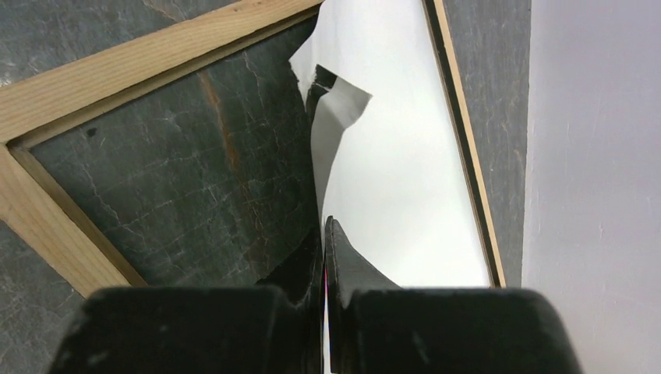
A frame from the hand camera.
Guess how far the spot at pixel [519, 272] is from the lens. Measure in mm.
563 millimetres

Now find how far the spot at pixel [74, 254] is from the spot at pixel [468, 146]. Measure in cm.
34.5 centimetres

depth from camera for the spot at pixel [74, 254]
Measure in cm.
12.9 centimetres

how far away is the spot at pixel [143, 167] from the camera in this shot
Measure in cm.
15.7 centimetres

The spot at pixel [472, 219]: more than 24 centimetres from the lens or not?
yes

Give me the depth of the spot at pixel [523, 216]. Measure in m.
0.567 metres

